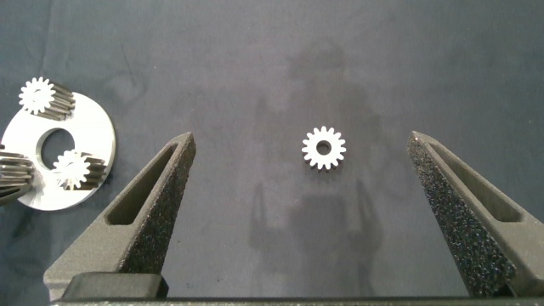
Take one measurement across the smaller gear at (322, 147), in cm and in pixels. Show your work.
Physical size ≈ 4.0 cm
Edges: (310, 132), (337, 164)
Size in the image = √((337 − 310)² + (164 − 132)²) = 42 px
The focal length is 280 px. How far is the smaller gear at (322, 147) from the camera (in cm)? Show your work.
Distance from the camera = focal length × physical size ÷ size in the image = 280 × 4.0 ÷ 42 = 26.7 cm
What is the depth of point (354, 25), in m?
0.311
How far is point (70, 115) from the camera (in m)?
0.319
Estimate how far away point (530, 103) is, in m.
0.279
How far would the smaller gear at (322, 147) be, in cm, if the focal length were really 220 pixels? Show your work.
Distance from the camera = focal length × physical size ÷ size in the image = 220 × 4.0 ÷ 42 = 21.0 cm
